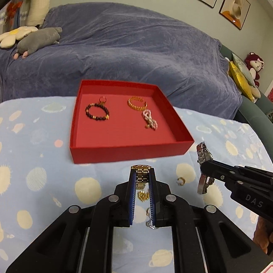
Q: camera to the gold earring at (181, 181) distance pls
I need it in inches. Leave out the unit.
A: 9.5
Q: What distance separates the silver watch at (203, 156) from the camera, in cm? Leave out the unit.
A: 16.4
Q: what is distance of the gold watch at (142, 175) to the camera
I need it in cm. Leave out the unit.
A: 11.9
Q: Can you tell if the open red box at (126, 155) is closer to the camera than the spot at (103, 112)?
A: Yes
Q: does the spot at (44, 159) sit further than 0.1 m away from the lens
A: Yes
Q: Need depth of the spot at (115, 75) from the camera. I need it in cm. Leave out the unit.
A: 72.4
